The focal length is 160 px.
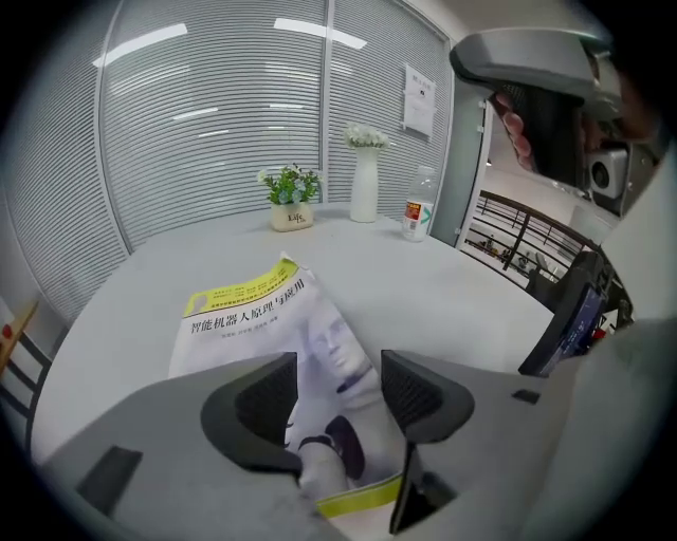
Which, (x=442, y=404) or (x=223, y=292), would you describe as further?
(x=223, y=292)

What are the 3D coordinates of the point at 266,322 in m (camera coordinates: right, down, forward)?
(-0.081, 0.057, 0.162)

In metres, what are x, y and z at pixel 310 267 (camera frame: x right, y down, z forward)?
(-0.051, -0.006, 0.277)

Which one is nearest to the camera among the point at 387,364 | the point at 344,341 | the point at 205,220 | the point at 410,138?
the point at 387,364

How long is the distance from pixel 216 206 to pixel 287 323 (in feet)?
2.625

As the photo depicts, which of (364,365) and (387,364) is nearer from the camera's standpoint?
(387,364)

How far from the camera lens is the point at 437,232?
2.188 metres

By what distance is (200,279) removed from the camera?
0.778 ft

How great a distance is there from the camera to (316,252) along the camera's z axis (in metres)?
0.330

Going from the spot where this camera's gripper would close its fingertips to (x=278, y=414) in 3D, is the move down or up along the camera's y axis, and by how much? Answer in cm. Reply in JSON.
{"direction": "down", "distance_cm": 2.4}

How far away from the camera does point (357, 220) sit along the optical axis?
535 mm

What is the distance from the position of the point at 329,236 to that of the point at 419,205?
24.1cm

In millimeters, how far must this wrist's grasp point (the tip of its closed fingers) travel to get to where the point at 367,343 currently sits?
53

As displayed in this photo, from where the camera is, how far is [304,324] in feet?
0.537

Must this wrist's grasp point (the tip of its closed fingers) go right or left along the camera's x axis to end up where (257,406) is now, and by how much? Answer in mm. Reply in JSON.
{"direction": "left", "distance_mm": 43}

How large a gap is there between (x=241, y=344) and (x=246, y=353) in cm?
1.2

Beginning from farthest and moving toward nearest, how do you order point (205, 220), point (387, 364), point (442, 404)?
1. point (205, 220)
2. point (387, 364)
3. point (442, 404)

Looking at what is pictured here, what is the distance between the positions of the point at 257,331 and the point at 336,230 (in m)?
0.360

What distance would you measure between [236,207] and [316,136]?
1.789 feet

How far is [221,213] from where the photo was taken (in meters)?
0.654

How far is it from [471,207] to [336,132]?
209.7cm

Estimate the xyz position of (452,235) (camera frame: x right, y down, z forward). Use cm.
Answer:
(166.5, -53.9, 204.6)

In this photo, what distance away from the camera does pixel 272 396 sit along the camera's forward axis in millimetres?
62

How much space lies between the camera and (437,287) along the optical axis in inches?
9.21

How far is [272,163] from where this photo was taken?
0.653m

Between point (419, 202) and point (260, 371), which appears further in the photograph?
point (419, 202)

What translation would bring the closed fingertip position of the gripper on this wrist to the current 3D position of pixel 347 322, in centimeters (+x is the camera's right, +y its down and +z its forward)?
(0.1, 0.5, 6.6)
